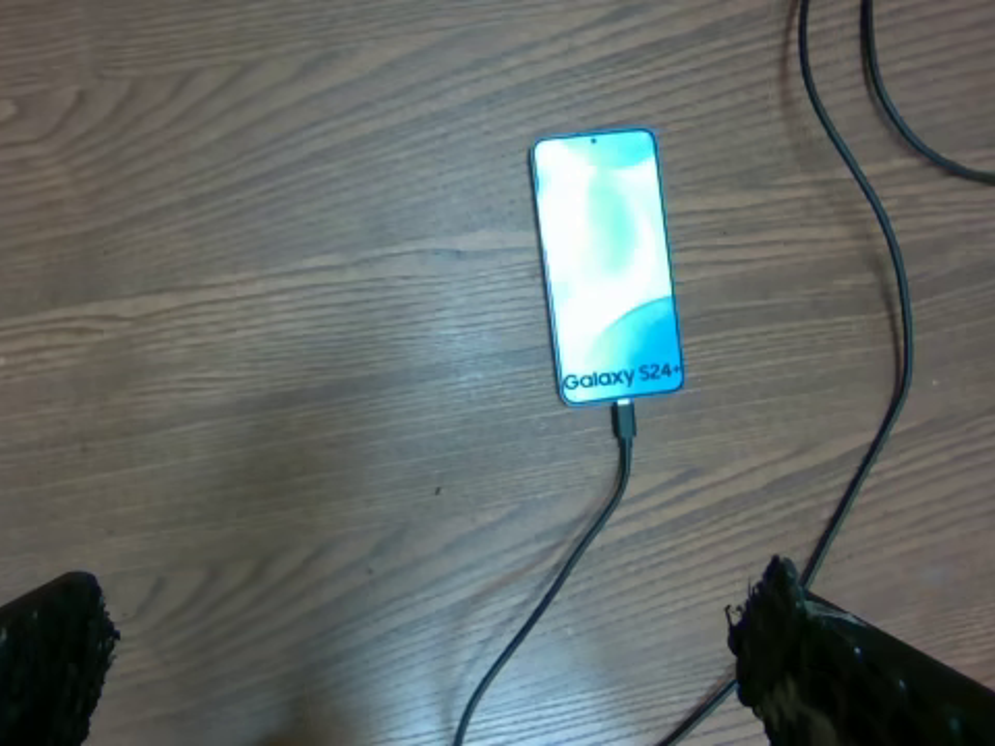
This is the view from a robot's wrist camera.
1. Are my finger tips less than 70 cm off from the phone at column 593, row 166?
Yep
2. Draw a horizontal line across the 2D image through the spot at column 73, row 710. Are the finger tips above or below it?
Above
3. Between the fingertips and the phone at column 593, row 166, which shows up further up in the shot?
The phone at column 593, row 166
